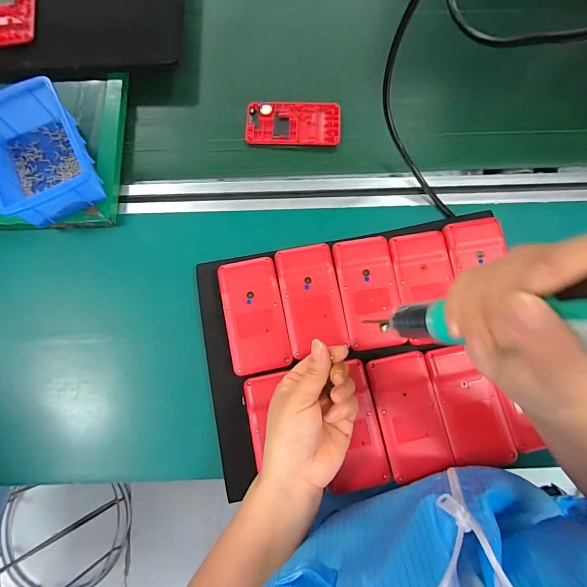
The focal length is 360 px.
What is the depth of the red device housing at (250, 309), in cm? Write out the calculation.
Edge pixels: (242, 260), (265, 371)
Actual span ≈ 12.1 cm
Span in the image = √((265 - 242)² + (371 - 260)²) = 113 px
Depth = focal length · actual span / span in the image = 360 · 12.1 / 113 = 38.5 cm
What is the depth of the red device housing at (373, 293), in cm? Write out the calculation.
Edge pixels: (358, 239), (380, 348)
Actual span ≈ 12.0 cm
Span in the image = √((380 - 358)² + (348 - 239)²) = 111 px
Depth = focal length · actual span / span in the image = 360 · 12.0 / 111 = 38.9 cm
